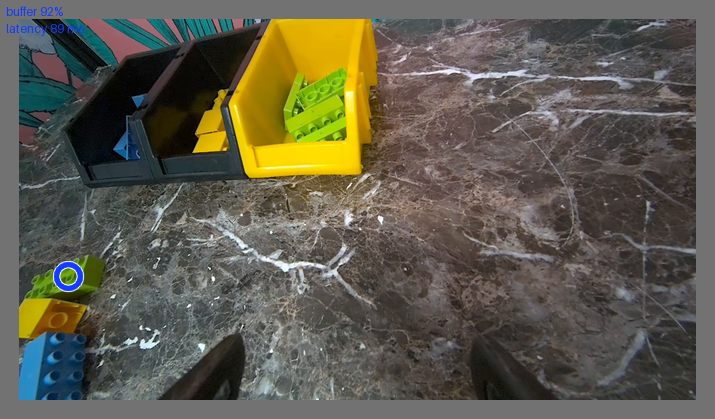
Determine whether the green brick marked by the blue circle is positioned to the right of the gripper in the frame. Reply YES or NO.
NO
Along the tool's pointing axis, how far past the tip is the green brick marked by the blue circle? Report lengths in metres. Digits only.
0.149
